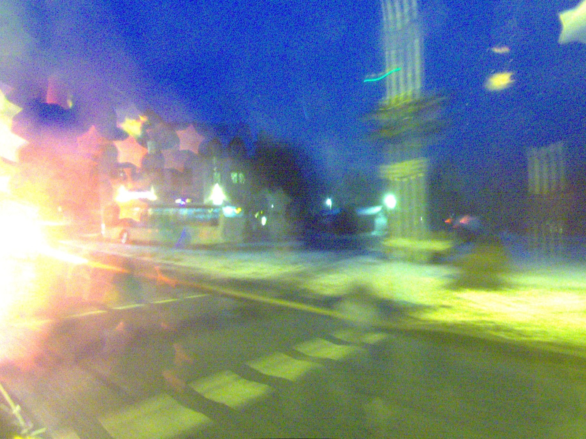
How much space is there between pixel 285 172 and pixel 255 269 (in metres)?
19.5

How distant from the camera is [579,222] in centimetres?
5501

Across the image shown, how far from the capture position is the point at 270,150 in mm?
29890

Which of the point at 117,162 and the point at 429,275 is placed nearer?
the point at 429,275

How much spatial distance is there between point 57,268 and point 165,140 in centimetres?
3680

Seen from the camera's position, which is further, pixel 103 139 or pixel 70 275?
pixel 103 139

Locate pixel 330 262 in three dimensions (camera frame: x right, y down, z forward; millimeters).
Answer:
(1463, 1652, 14276)

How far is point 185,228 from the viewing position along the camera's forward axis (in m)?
24.9

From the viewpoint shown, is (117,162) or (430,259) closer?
(430,259)

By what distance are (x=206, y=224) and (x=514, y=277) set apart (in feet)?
64.7

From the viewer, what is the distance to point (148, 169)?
151 ft

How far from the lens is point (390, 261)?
14.6m

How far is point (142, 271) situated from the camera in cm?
1084

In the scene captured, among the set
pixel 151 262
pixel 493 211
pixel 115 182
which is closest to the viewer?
pixel 151 262

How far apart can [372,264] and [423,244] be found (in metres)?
2.59

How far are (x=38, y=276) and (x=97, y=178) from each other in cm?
3810

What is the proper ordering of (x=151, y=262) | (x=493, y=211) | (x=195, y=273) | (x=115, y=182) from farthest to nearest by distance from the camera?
(x=493, y=211) > (x=115, y=182) > (x=151, y=262) > (x=195, y=273)

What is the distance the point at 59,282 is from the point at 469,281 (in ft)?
31.3

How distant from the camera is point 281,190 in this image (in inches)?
1169

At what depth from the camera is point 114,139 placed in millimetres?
44574

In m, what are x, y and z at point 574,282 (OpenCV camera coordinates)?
(7.13, 1.57, 9.17)

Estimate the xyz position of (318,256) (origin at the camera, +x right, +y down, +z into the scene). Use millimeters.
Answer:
(1238, 1736, 17571)

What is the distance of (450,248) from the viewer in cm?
1392
